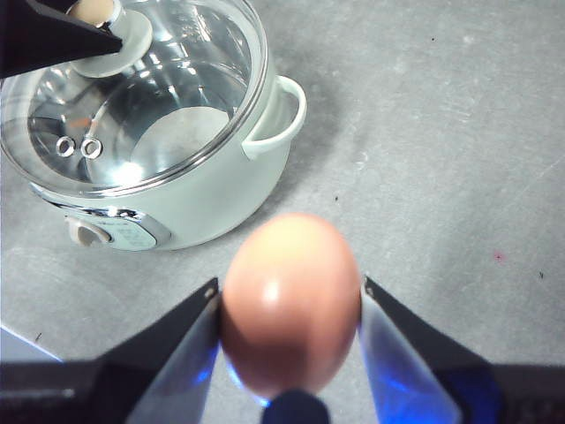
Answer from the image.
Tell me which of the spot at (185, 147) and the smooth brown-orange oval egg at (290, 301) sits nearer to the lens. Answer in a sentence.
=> It's the smooth brown-orange oval egg at (290, 301).
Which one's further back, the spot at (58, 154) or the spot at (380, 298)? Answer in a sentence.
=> My answer is the spot at (58, 154).
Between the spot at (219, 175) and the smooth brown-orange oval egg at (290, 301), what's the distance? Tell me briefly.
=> Best guess: 23.0 cm.
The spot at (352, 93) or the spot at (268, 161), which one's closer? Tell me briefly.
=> the spot at (268, 161)
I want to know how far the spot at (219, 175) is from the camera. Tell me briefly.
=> About 31.9 cm.
